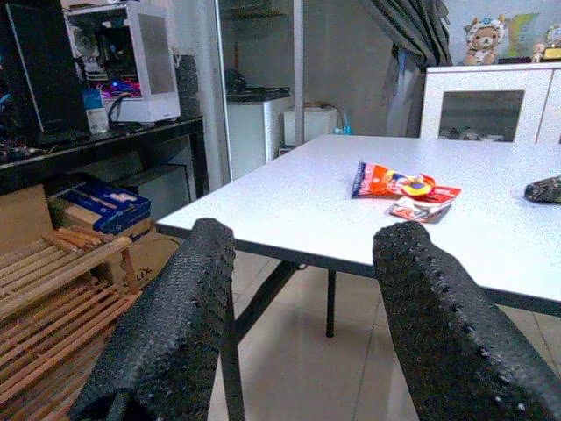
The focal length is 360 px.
Checking pixel (x=54, y=338) against pixel (x=386, y=277), the farther from the camera turns out to be pixel (x=54, y=338).
In camera coordinates, pixel (x=288, y=209) has a depth of 0.509 metres.
In the depth comparison of pixel (x=336, y=245) and pixel (x=54, y=222), the closer one is pixel (x=336, y=245).
In this image, the depth of pixel (x=132, y=287) is roughly 0.983 metres.
The distance from the camera to pixel (x=28, y=135) is 1.003 metres.
